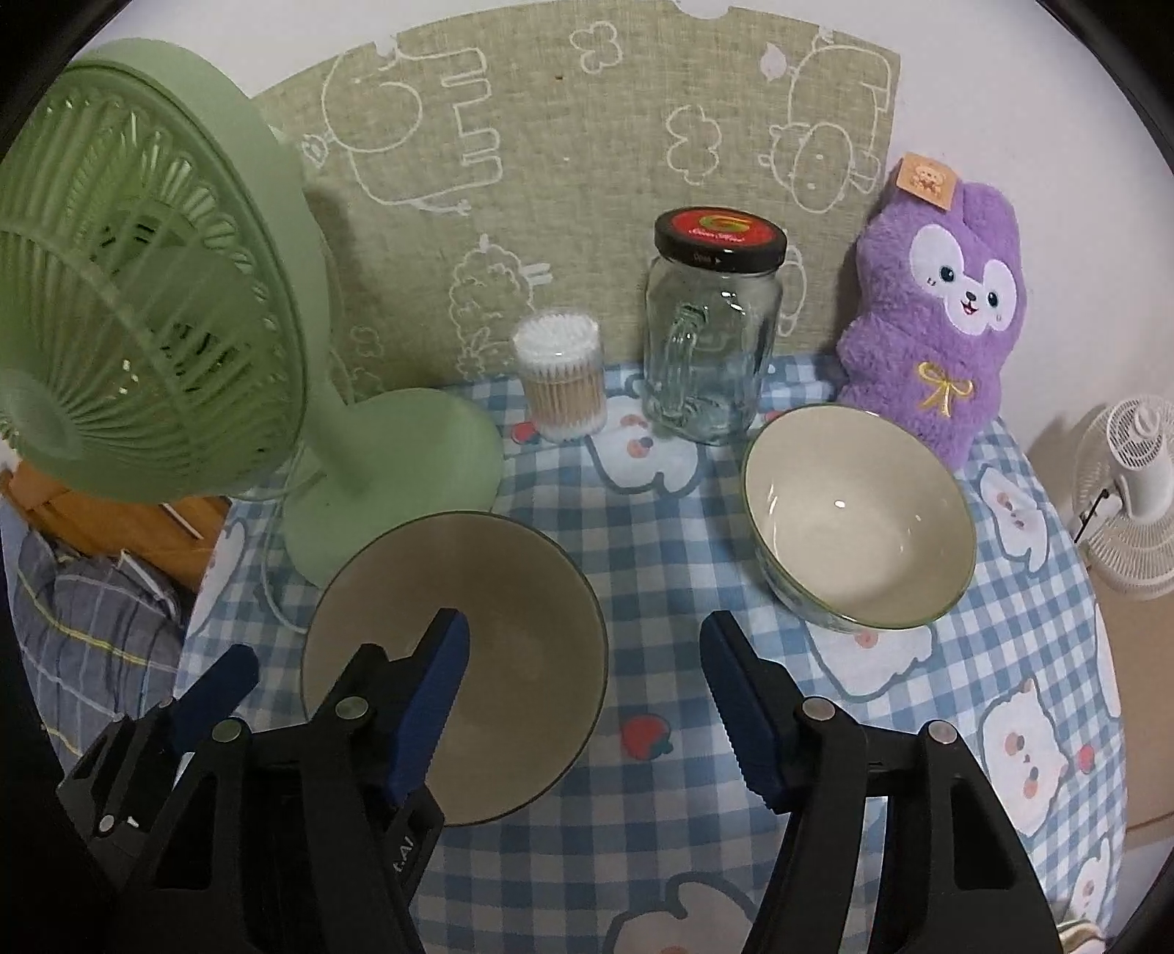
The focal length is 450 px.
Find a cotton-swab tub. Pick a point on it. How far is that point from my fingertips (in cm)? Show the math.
Where the fingertips would meet: pixel (587, 628), depth ≈ 12.9 cm
Cotton-swab tub: pixel (562, 382), depth ≈ 26.4 cm
Ahead = object depth − fingertip depth = 26.4 − 12.9 = 13.5 cm
Right of the fingertips ≈ -1.4 cm
Down from the fingertips ≈ -10.9 cm
Distance = √(ahead² + right² + down²) = √(13.5² + (-1.4)² + (-10.9)²) = 17.4 cm
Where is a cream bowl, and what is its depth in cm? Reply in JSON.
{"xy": [859, 514], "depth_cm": 21.7}
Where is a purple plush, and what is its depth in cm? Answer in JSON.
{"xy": [940, 323], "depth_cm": 19.8}
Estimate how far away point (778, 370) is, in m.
0.33
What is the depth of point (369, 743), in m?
0.07
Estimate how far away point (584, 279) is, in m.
0.29
